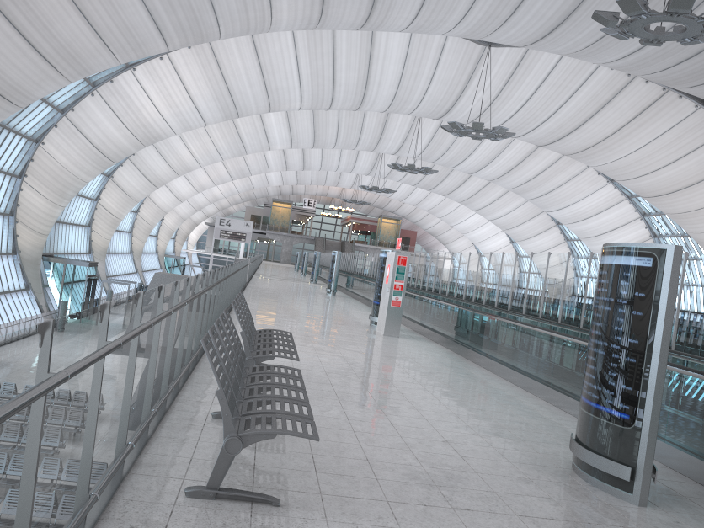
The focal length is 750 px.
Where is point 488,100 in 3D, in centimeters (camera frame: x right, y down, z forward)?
(830, -992, 4531)

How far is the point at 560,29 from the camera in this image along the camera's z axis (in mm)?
30053

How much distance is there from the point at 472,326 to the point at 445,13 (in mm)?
18986

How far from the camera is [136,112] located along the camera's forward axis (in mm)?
42752

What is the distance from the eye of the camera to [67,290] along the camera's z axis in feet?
162

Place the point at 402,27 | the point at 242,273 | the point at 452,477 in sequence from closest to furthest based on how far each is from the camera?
1. the point at 452,477
2. the point at 242,273
3. the point at 402,27

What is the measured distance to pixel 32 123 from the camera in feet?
128

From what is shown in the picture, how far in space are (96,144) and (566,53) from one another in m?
26.6

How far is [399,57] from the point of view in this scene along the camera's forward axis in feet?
138

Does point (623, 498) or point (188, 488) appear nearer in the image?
point (188, 488)

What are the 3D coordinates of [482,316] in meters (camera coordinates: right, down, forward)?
(2.35, 0.94, 13.48)

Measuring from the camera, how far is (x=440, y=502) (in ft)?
15.6

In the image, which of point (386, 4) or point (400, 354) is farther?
point (386, 4)

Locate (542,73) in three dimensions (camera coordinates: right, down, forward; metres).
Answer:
(10.80, -10.77, 42.27)

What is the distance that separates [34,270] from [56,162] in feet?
23.6

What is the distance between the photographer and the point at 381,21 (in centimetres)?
3056

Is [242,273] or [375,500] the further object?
[242,273]

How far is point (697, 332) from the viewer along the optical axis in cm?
945

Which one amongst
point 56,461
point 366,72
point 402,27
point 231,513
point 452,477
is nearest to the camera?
point 56,461

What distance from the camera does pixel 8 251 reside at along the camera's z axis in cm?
4331

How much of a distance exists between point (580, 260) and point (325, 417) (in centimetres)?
788

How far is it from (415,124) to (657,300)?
5691 centimetres

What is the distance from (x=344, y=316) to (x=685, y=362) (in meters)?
11.9
